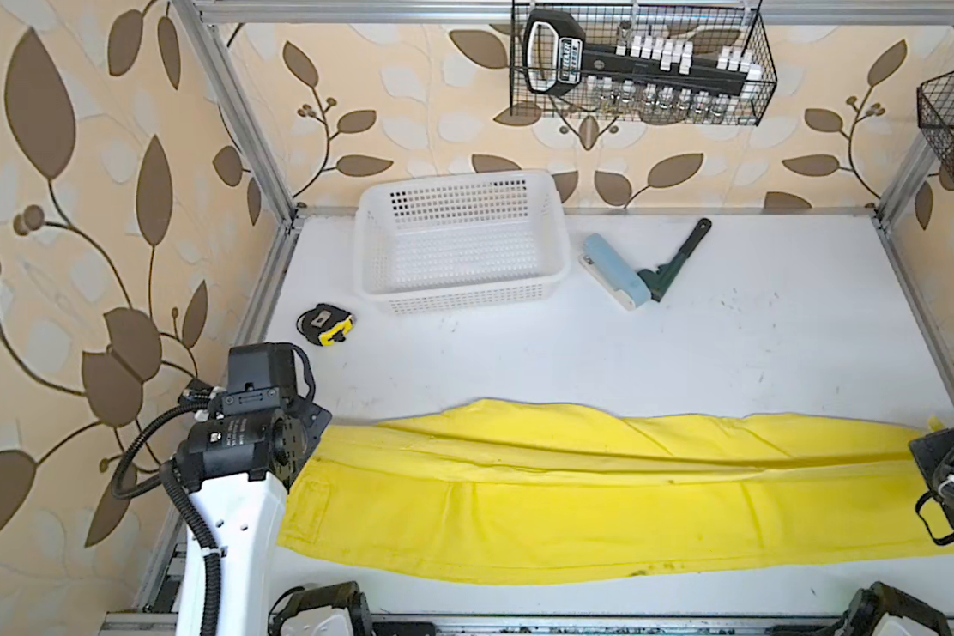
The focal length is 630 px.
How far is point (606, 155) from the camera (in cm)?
116.3
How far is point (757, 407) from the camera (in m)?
0.96
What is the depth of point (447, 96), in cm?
105.6
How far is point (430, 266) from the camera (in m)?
1.15
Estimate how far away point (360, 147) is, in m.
1.15
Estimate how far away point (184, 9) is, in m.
0.92
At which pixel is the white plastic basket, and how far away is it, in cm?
(485, 243), 118.5 cm
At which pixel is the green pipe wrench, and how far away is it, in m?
(660, 278), 1.112 m
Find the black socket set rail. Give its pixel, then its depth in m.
(558, 51), 0.860 m
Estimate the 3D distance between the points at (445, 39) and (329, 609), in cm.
79.3
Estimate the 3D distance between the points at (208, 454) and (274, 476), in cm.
5.4
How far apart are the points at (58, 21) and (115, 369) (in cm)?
41.6
